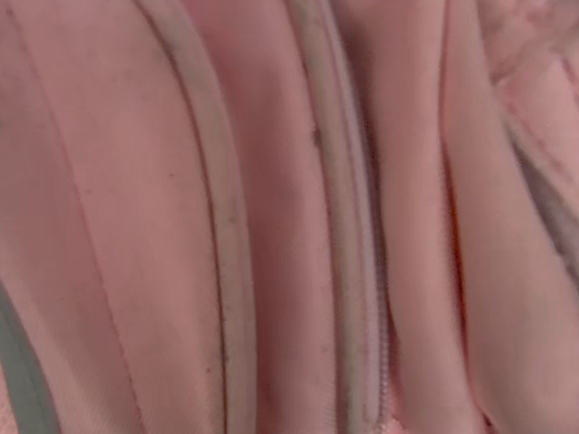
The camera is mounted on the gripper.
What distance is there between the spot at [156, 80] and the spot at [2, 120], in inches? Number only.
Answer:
1.1
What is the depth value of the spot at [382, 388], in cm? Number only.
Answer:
10.8
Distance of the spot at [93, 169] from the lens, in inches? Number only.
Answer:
3.2
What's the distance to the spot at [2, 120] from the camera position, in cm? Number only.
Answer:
7.3
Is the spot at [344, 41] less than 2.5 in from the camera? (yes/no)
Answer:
No
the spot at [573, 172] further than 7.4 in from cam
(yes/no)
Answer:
No
